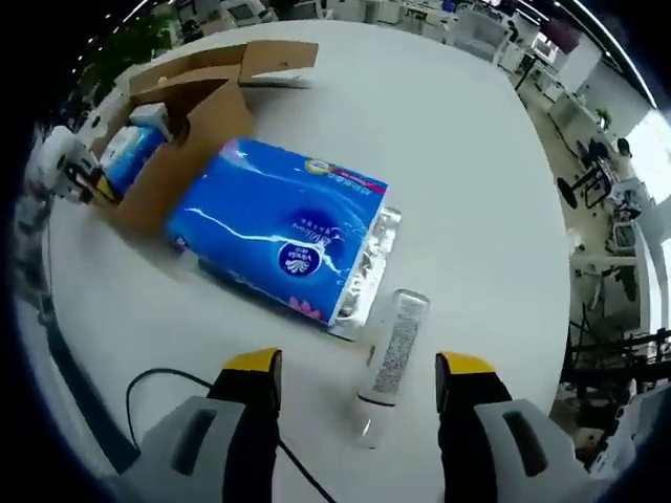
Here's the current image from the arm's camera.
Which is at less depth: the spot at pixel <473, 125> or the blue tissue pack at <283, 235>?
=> the blue tissue pack at <283, 235>
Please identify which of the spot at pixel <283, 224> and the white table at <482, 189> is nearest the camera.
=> the spot at pixel <283, 224>
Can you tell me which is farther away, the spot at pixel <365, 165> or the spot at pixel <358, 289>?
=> the spot at pixel <365, 165>
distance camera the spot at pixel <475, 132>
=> 26.0 centimeters
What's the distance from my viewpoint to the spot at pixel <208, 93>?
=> 14.7 centimeters
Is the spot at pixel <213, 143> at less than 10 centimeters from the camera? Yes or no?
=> no
